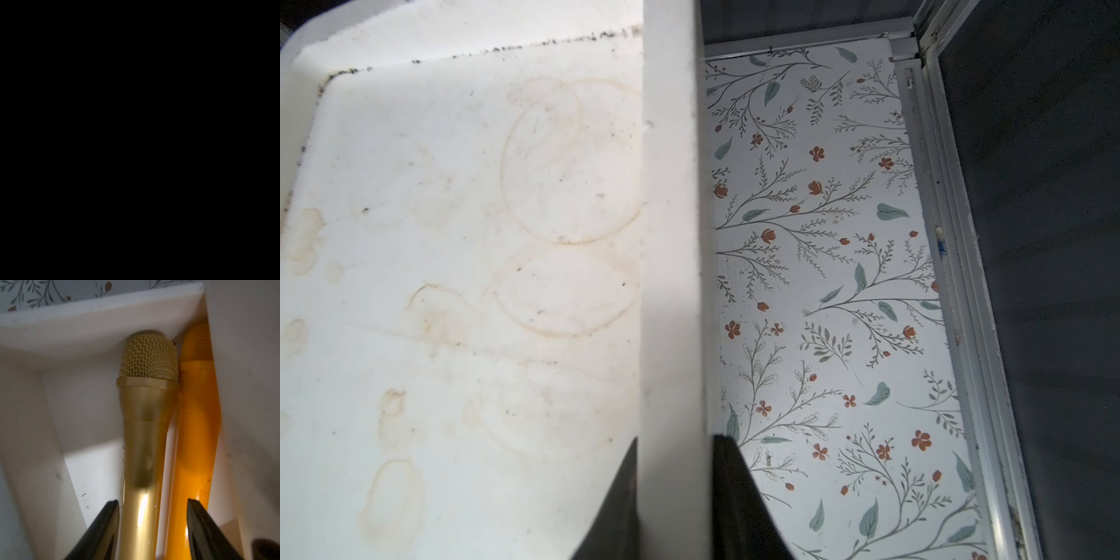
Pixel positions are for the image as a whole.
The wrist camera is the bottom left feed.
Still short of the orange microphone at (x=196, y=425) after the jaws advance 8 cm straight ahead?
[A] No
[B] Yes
[A]
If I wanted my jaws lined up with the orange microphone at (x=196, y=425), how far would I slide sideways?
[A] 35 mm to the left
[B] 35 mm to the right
[B]
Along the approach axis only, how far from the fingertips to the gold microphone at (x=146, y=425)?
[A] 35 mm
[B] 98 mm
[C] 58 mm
[A]
